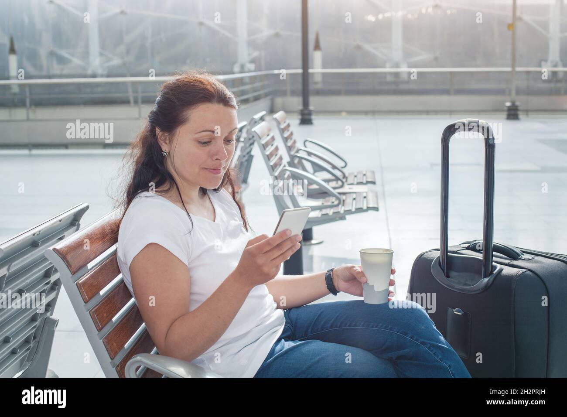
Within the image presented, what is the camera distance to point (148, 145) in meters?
1.86

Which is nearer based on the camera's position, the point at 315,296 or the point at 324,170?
the point at 315,296

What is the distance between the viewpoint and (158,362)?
1502mm

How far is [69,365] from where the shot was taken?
287cm

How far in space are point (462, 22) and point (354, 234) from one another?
20.3 m

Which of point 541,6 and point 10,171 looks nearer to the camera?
point 10,171

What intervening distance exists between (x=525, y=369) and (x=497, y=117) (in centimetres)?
1410

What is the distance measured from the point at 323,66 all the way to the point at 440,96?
8321 mm

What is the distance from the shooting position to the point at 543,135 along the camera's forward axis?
11.5 metres

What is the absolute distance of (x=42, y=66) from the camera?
24969mm

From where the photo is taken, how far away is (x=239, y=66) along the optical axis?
23.0 m

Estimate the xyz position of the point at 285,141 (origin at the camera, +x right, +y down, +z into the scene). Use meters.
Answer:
(0.01, -0.56, 5.31)

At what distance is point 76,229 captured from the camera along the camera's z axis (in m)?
2.02

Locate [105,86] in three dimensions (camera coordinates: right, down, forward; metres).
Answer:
(-5.39, -3.70, 19.00)

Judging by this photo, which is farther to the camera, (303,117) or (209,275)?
(303,117)

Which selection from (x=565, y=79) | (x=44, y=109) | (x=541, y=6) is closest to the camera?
(x=44, y=109)

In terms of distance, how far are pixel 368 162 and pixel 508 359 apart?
22.5ft

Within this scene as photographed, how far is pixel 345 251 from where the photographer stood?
4691 millimetres

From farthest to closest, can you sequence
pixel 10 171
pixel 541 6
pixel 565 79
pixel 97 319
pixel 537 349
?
1. pixel 541 6
2. pixel 565 79
3. pixel 10 171
4. pixel 537 349
5. pixel 97 319

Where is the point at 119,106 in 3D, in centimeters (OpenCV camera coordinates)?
(-354, -220, 1359)

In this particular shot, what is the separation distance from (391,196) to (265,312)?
498cm

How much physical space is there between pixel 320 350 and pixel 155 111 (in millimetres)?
842

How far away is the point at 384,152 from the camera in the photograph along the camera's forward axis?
384 inches
